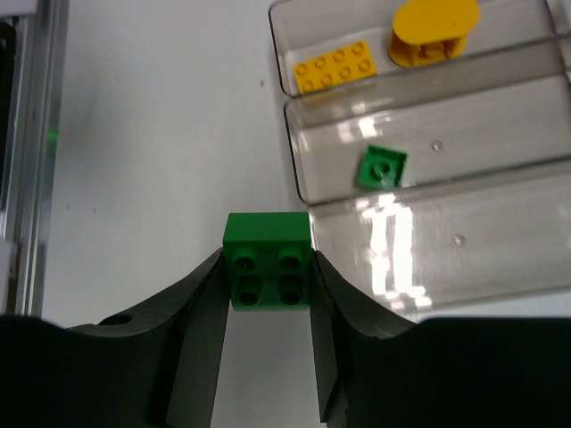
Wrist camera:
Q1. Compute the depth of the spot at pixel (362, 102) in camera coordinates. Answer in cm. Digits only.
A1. 30.1

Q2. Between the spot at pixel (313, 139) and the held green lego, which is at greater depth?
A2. spot at pixel (313, 139)

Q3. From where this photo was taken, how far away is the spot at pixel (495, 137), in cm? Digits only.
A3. 28.0

